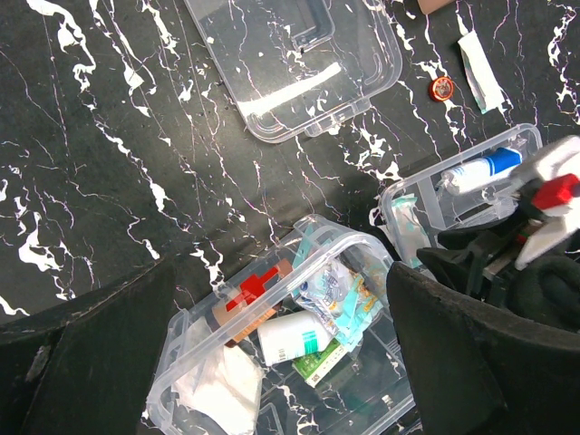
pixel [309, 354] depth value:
15.3 in
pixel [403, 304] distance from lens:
4.9 in
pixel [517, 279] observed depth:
9.8 in
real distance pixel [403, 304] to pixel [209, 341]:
6.8 in
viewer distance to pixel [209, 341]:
10.1 in
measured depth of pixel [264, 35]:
13.5 in
